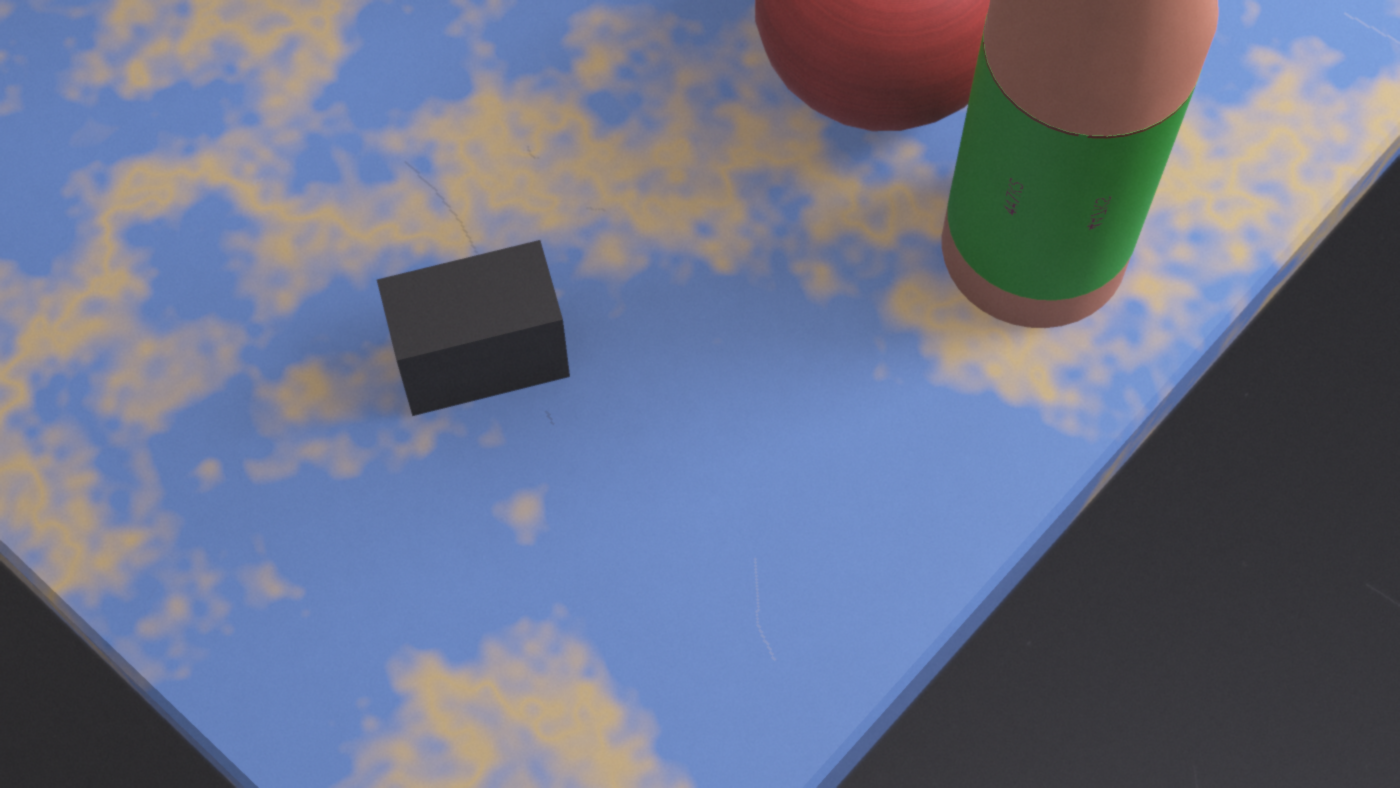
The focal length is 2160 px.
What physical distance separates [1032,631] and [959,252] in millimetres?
991

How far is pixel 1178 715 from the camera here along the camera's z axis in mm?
1460

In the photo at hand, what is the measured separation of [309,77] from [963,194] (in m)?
0.178

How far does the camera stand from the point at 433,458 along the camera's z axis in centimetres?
52.1

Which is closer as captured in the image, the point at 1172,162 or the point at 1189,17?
the point at 1189,17

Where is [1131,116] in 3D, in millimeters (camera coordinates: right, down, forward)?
(90, -58, 449)

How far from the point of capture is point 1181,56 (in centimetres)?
44.0

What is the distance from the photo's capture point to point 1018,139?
46.8cm

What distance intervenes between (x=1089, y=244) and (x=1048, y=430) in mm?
51

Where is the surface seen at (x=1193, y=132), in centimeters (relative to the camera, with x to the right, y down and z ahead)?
(12.8, -6.8, 56.0)

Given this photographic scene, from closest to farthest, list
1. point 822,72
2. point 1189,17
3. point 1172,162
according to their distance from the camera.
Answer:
point 1189,17 → point 822,72 → point 1172,162

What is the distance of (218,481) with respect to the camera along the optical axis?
518 mm

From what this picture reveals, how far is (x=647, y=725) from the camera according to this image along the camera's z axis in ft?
1.617

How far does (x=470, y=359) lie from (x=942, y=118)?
133 millimetres

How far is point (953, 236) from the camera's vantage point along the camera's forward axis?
52.8 centimetres

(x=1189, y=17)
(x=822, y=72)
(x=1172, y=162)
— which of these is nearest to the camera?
(x=1189, y=17)

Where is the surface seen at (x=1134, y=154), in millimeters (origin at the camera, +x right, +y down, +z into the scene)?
(93, -51, 465)

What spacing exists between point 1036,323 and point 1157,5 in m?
0.123

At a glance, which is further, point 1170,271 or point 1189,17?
point 1170,271

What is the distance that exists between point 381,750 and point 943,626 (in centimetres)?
13.2

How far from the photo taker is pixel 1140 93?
44.2 cm

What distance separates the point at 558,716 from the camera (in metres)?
0.494
